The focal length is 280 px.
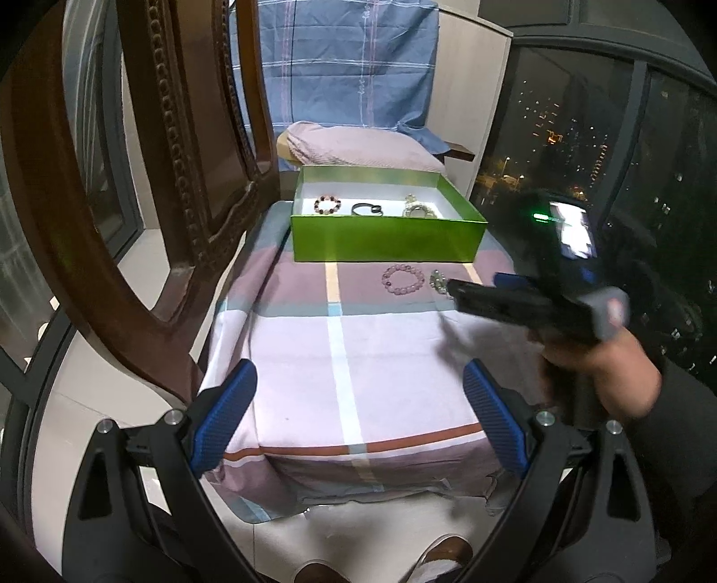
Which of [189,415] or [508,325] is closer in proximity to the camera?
[189,415]

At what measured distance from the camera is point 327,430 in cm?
20.9

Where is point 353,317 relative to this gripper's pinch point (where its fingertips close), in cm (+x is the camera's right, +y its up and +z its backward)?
(-0.5, -0.2, -17.6)

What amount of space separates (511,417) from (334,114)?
45.66 inches

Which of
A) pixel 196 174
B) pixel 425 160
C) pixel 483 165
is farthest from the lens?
pixel 483 165

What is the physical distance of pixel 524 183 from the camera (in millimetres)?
949

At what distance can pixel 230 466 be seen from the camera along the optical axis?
0.189m

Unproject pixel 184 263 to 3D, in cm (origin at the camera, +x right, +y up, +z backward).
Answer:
(-14.5, 1.8, -19.6)

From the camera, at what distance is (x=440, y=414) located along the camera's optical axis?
8.93 inches

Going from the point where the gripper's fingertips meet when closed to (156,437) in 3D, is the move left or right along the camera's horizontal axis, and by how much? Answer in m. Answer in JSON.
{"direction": "left", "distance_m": 0.060}

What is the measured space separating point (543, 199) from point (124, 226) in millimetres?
1432

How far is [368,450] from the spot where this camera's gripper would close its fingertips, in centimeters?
12.6

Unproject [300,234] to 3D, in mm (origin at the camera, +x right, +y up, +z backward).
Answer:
(-73, 64, -339)

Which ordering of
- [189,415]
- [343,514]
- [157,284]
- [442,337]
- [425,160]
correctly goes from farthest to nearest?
[157,284]
[425,160]
[343,514]
[442,337]
[189,415]

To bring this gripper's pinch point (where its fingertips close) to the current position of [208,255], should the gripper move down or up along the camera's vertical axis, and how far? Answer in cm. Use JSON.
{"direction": "up", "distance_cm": 6.1}

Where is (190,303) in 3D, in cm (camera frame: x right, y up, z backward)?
(-13.2, -1.5, -18.8)

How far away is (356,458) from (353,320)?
0.490 ft

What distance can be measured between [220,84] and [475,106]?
122.1 cm

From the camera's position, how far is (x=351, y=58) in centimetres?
81.9

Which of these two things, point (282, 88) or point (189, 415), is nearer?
point (189, 415)

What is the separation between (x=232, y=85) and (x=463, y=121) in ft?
3.858

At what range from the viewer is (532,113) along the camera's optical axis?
2.666 feet

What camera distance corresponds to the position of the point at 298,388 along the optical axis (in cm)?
23.6

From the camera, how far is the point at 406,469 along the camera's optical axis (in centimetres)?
21.4

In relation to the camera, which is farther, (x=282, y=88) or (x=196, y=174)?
(x=282, y=88)

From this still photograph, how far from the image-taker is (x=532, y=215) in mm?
165

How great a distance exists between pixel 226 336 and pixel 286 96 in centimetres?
103.6
